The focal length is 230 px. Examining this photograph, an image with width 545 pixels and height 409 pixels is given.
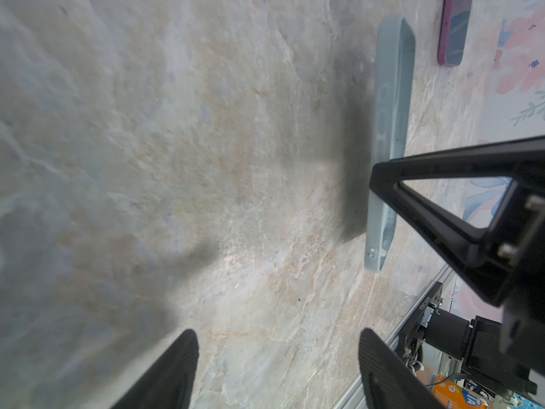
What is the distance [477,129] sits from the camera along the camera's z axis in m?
0.46

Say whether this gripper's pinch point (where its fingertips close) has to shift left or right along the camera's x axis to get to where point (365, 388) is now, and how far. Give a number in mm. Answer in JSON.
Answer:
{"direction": "right", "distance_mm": 34}

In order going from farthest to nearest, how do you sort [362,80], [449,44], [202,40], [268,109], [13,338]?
[449,44], [362,80], [268,109], [202,40], [13,338]

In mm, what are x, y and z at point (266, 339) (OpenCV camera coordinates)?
(-3, 81, 145)

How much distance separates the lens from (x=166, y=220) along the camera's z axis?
0.305 ft

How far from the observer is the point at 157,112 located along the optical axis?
0.279 feet

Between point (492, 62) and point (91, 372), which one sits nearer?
point (91, 372)

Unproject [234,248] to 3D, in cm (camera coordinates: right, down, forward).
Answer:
(-1.9, 2.1, 11.6)

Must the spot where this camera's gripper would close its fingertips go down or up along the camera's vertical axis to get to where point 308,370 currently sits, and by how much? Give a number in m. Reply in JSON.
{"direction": "down", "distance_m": 0.075}

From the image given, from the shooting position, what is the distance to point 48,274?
0.238 feet

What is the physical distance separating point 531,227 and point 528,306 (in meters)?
0.03

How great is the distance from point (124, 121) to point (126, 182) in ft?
0.06

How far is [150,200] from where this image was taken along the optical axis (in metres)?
0.09

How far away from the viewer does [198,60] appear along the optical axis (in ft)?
0.30

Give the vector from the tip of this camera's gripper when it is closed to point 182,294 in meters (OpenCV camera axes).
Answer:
(-0.042, -0.015, 0.009)

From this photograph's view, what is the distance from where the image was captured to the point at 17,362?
0.233 ft

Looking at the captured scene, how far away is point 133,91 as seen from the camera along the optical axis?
79 millimetres

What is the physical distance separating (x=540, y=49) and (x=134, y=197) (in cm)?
75.5

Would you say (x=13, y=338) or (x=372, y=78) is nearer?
(x=13, y=338)

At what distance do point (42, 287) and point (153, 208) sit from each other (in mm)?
38

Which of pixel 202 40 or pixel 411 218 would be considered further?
pixel 411 218

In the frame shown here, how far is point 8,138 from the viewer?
63mm

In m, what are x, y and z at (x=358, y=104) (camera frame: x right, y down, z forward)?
(0.064, -0.068, 0.168)

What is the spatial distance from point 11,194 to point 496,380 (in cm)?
55.2

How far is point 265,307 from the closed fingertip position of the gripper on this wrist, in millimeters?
46

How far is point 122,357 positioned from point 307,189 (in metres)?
0.12

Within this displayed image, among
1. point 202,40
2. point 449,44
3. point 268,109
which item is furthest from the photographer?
point 449,44
